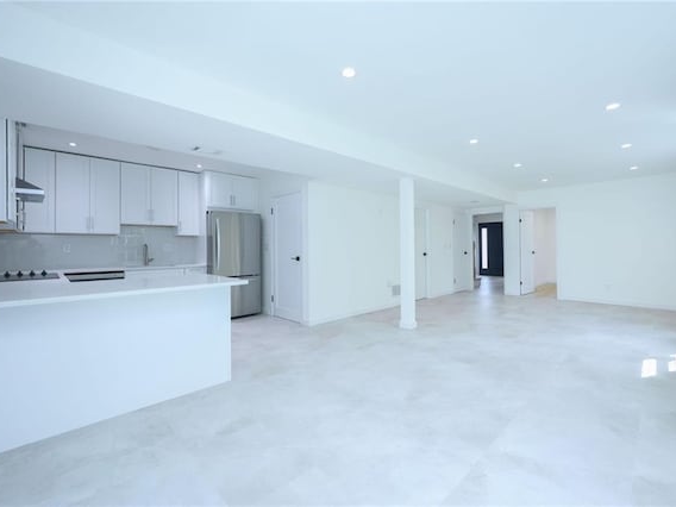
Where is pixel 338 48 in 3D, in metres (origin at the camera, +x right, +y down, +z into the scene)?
(0.01, -1.28, 2.13)

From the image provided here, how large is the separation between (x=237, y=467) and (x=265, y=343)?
2.38m

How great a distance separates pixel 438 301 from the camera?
23.2ft

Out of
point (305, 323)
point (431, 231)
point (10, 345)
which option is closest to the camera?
point (10, 345)

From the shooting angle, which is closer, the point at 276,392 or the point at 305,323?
the point at 276,392

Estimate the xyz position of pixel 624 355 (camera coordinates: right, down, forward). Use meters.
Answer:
(2.94, 1.04, 3.44)

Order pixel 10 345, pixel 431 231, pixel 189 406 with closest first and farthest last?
1. pixel 10 345
2. pixel 189 406
3. pixel 431 231

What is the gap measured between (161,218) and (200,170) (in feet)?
3.27

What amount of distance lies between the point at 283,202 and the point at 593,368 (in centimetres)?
451

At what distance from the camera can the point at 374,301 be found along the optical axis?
20.0 ft

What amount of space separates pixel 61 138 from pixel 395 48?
4238 mm

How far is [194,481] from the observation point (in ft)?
5.67

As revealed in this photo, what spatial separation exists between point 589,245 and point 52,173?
903cm

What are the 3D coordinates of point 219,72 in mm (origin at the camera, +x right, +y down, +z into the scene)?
(-831, -1277, 2432)

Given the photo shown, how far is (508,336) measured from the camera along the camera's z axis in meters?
4.27

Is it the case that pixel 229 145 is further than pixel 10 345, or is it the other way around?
pixel 229 145

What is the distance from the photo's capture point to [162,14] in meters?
1.85

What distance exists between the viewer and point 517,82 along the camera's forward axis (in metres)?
2.57

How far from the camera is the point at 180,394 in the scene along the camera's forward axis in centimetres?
277

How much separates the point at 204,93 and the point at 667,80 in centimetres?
346

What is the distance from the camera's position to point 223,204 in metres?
5.74

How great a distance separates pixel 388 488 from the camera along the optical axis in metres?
1.63

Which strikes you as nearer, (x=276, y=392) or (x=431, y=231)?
(x=276, y=392)
